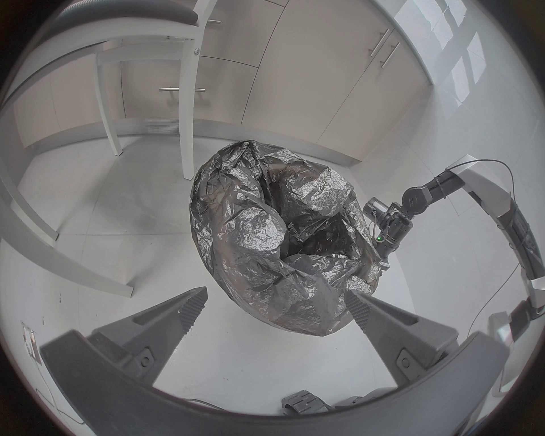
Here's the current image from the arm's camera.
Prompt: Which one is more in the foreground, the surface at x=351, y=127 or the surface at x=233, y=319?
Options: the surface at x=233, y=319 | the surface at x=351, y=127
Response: the surface at x=233, y=319

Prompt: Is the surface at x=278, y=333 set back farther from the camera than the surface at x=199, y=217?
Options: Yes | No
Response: Yes

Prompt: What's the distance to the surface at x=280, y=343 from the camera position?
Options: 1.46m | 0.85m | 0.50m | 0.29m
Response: 0.29m

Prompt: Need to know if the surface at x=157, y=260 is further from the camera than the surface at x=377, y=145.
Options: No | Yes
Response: No

